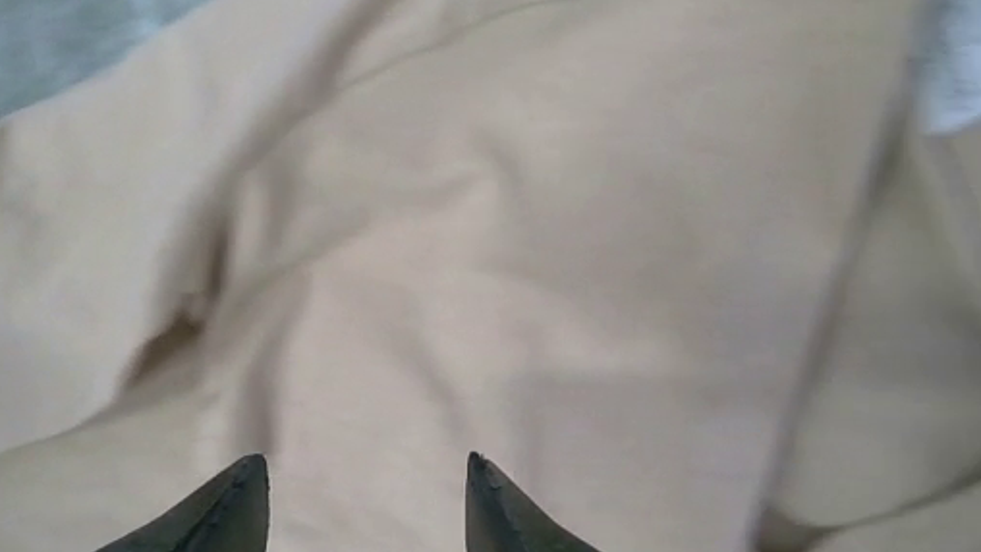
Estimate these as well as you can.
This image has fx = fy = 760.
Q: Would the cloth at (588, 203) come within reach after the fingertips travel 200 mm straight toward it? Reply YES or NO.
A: YES
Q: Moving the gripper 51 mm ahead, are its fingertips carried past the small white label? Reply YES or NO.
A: NO
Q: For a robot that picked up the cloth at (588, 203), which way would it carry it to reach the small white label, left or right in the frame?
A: right
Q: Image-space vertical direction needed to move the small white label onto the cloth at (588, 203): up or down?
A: down
